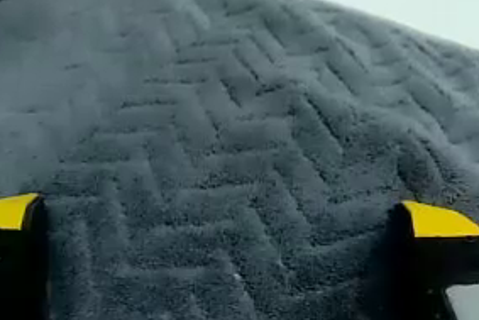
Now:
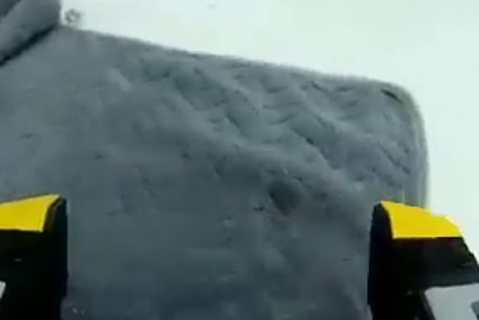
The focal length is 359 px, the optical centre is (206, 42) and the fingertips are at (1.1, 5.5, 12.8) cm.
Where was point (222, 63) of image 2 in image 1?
[311, 5]
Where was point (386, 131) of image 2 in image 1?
out of view
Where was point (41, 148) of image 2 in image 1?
[91, 80]
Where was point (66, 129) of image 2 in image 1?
[125, 58]
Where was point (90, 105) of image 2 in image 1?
[150, 33]
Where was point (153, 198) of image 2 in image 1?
[245, 159]
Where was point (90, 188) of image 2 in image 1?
[154, 139]
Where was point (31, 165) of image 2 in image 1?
[77, 103]
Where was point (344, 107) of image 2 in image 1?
[451, 75]
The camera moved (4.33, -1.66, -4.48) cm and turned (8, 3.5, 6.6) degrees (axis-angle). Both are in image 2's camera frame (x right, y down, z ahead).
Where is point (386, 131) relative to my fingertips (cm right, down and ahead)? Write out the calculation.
In image 1: out of view, so can't triangulate
Depth: about 19.7 cm
Right of the camera: about 11.1 cm
Down from the camera: about 5.4 cm
Offset = (right, down, depth) - fingertips = (11.1, 5.4, 19.7) - (1.1, 5.5, 12.8) = (10.0, -0.1, 6.9) cm
If I closed now, would that point be between the fingertips? no
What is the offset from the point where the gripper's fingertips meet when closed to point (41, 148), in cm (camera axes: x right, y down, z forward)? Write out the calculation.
In image 1: (91, 80)
Lens distortion: too large to triangulate
Depth: about 20.9 cm
Right of the camera: about -10.8 cm
Down from the camera: about 6.8 cm
Offset = (right, down, depth) - fingertips = (-10.8, 6.8, 20.9) - (1.1, 5.5, 12.8) = (-11.9, 1.3, 8.1) cm
If I closed now, would that point be between the fingertips? no
